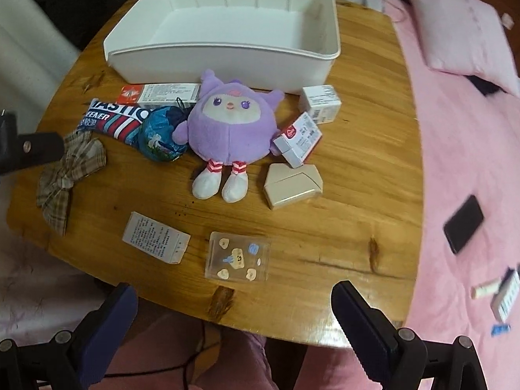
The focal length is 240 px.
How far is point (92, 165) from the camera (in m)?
0.28
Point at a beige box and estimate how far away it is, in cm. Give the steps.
Location: (293, 182)
Endpoints: (286, 164), (298, 201)
Span in the image = sqrt((298 - 286)^2 + (201 - 164)^2) = 39 px
Physical span: about 4.3 cm
Depth = focal length * physical span / span in the image = 240 * 4.3 / 39 = 26.5 cm
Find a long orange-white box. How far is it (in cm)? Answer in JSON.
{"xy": [158, 92], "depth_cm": 27.5}
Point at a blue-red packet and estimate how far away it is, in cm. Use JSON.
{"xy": [115, 121], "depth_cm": 27.3}
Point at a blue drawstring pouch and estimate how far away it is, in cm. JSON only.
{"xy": [162, 135], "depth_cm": 25.2}
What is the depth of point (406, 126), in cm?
27.3
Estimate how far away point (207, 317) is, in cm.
24.9
